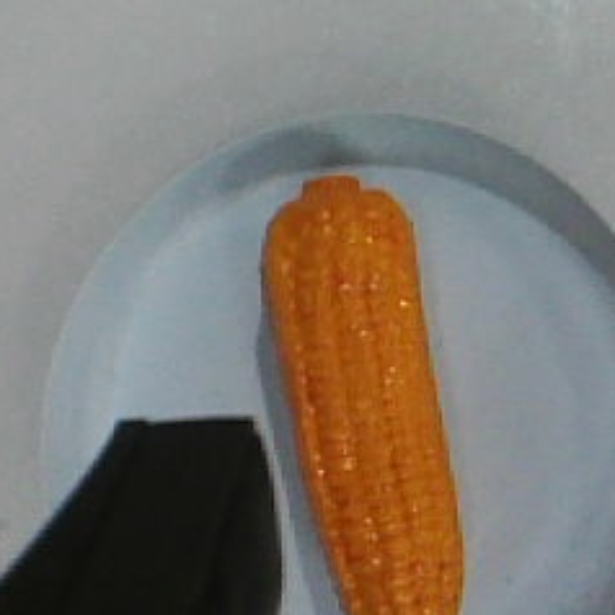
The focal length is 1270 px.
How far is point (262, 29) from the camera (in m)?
0.410
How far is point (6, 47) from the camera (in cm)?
40.7
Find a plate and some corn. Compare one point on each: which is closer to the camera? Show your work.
Plate: pixel (549, 344), depth ~ 38.5 cm
Corn: pixel (342, 272), depth ~ 34.7 cm
Comparison: 34.7 < 38.5
Closer: corn
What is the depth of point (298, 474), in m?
0.376
